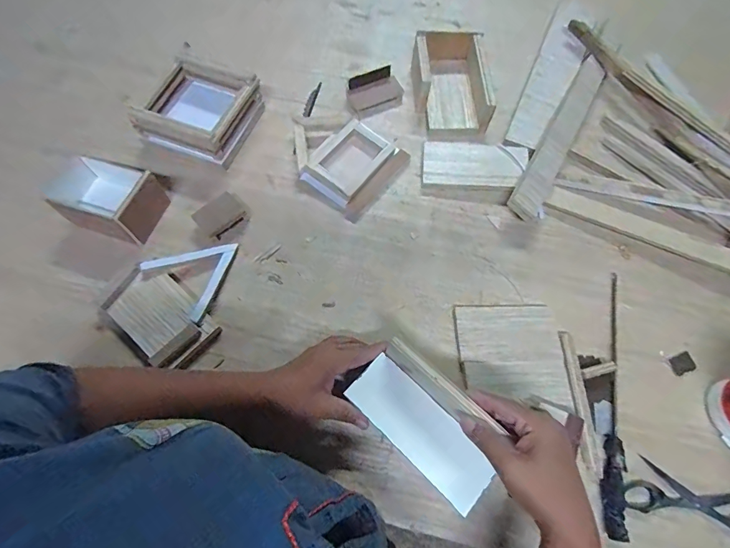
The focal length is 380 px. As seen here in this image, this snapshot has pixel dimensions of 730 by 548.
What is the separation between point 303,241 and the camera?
1.754ft

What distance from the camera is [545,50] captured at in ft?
2.237

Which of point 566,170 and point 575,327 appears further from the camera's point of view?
point 566,170

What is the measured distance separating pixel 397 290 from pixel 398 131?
0.277 m

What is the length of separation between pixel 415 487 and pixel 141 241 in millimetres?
465

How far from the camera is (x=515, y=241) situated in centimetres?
54.4

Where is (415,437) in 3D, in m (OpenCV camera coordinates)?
(0.053, 0.174, 0.406)

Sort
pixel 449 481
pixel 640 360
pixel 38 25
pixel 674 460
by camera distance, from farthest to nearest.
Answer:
1. pixel 38 25
2. pixel 640 360
3. pixel 674 460
4. pixel 449 481

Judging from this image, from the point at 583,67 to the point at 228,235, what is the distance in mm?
657

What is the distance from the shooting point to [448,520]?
40.5 cm

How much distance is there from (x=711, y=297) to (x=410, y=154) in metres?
0.465

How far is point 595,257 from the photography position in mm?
538

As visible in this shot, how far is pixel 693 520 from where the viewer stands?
1.365ft

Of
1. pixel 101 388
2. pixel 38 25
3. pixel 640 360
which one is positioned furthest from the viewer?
pixel 38 25

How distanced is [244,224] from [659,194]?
0.605m

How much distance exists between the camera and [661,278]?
0.533m

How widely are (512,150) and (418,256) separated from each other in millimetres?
232

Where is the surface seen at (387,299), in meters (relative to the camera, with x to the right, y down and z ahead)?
(0.030, 0.033, 0.505)

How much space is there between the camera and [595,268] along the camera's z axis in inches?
20.94

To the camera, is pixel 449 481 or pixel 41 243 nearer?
pixel 449 481

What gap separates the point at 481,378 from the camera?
0.465 metres

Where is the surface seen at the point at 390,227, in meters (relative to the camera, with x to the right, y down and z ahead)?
(0.037, -0.067, 0.553)

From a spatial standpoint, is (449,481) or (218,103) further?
(218,103)
